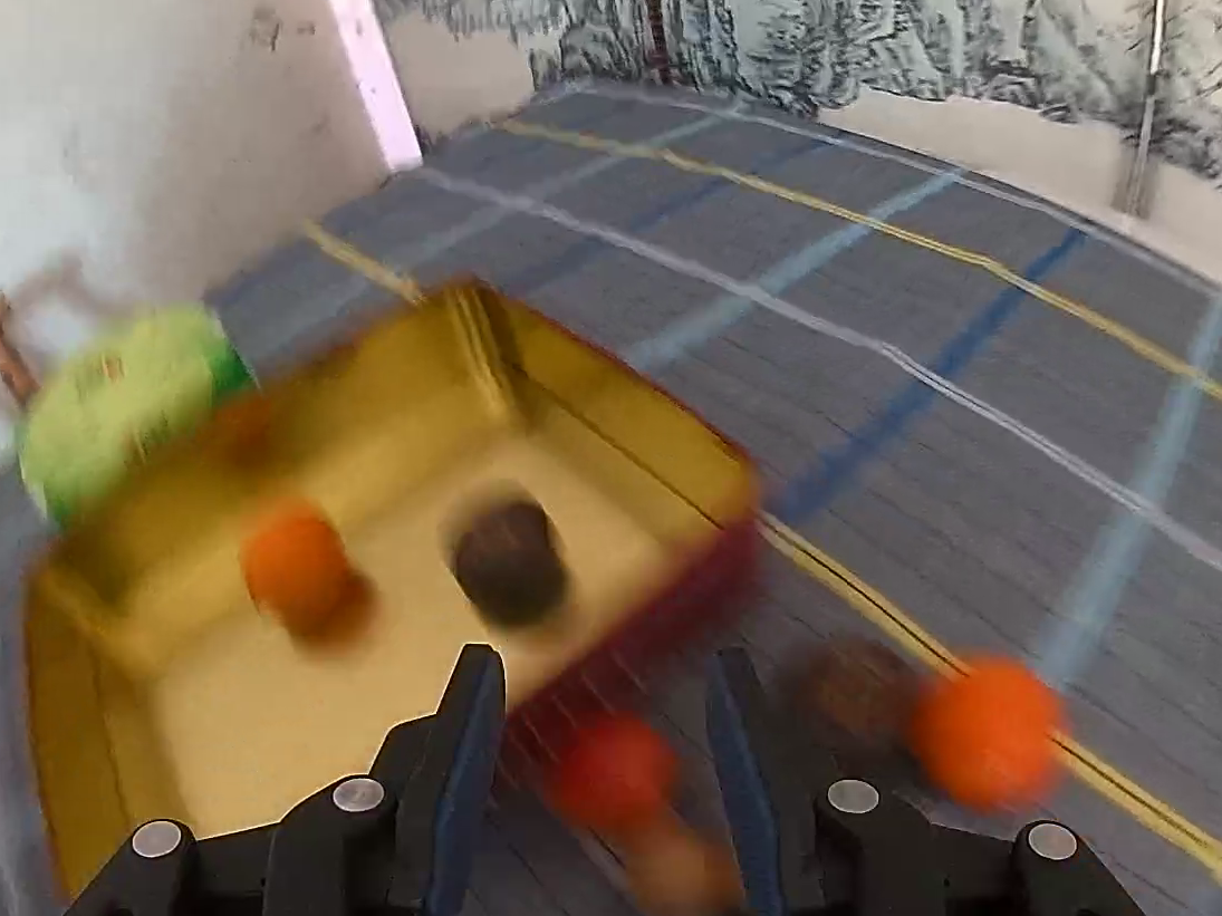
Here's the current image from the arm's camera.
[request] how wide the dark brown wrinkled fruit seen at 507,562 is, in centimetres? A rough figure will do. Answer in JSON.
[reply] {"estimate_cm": 3}
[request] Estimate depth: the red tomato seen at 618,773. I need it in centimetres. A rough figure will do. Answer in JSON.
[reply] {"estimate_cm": 16}
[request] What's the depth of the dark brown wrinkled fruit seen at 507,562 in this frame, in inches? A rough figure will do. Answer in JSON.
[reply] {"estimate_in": 8}
